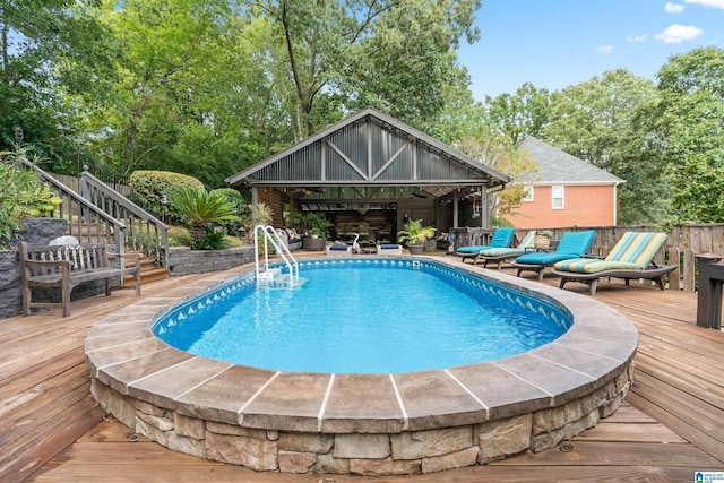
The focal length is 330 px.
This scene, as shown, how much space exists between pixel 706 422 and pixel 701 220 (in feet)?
33.5

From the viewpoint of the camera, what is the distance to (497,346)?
333 cm

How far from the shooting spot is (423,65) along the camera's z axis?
1516 centimetres

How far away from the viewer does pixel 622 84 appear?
2445cm

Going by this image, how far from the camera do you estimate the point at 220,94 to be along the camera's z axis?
1652 cm

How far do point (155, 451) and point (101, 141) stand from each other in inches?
844

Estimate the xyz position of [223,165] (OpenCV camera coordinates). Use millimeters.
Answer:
(-7446, -4072, 17797)

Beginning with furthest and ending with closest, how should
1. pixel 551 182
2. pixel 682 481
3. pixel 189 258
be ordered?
pixel 551 182 → pixel 189 258 → pixel 682 481

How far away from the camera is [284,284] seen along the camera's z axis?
6.77 meters

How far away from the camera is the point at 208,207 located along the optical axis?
7.62 m

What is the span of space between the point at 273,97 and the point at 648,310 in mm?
21780

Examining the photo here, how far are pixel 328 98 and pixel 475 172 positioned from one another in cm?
906

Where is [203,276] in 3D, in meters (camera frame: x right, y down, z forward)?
(-3.31, 0.73, 6.89)

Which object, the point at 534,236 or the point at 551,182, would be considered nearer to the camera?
the point at 534,236

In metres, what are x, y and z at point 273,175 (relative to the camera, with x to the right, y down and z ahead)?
(-2.97, -2.20, 11.09)

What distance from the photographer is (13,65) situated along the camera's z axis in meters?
10.8

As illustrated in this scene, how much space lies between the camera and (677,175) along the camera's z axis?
1036 cm

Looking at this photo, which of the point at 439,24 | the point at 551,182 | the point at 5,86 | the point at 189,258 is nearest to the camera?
the point at 189,258

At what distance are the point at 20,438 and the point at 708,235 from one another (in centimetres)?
751

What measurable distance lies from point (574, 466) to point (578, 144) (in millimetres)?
28677

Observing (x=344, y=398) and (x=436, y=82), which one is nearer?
(x=344, y=398)

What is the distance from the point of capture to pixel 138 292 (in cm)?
498

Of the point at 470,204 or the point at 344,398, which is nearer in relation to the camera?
the point at 344,398
